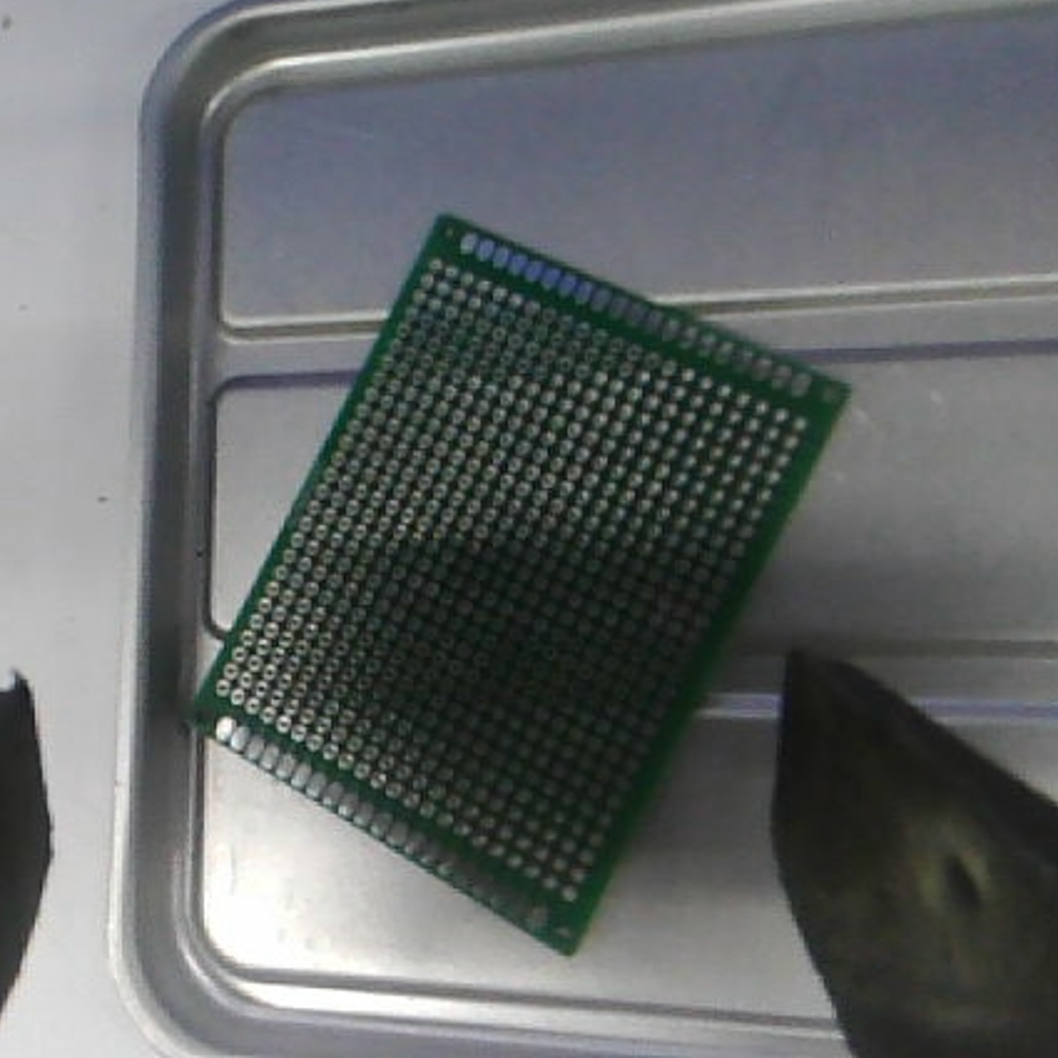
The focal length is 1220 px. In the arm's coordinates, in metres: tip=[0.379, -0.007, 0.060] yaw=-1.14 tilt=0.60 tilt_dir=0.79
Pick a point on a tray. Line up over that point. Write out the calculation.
Tray: at (887, 148)
Spot straight below the gripper: (499, 743)
Offset right in the picture ~ 0.055 m
Offset up in the picture ~ 0.076 m
Picture right, in the arm's axes = (cos(yaw), sin(yaw)) = (cos(-1.14), sin(-1.14)) = (0.418, -0.909)
Picture up, in the arm's axes = (-sin(yaw), cos(yaw)) = (0.909, 0.418)
Move = offset right * picture right + offset up * picture up = 0.055 * (0.418, -0.909) + 0.076 * (0.909, 0.418) = (0.092, -0.018) m
Goal = tip + move = (0.379, -0.007) + (0.092, -0.018) = (0.471, -0.025) m
Length of the move = sqrt(0.092**2 + (-0.018)**2) = 0.094 m
Lined up to begin with (within 0.02 m)? 0.094 >= 0.02, so no
